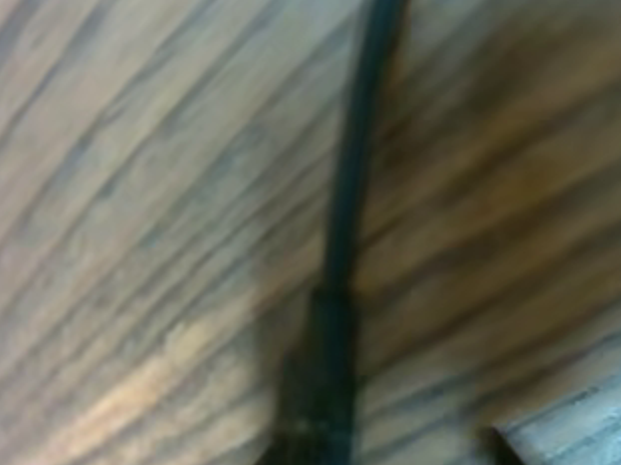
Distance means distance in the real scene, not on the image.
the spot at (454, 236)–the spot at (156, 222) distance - 0.048 metres.
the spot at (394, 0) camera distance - 0.086 metres.
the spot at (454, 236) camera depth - 0.094 metres.
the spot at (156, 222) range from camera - 0.108 metres.
